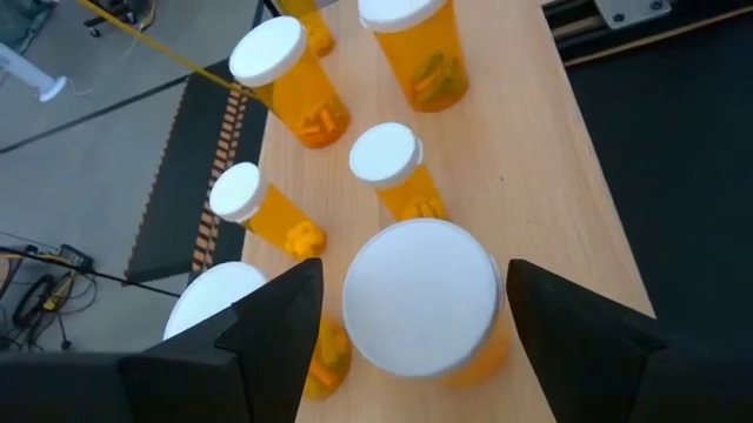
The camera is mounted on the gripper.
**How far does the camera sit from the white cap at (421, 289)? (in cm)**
Around 10.3 cm.

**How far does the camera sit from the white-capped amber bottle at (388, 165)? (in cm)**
Around 13.7 cm.

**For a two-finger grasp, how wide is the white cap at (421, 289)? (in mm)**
I'd estimate 44 mm.

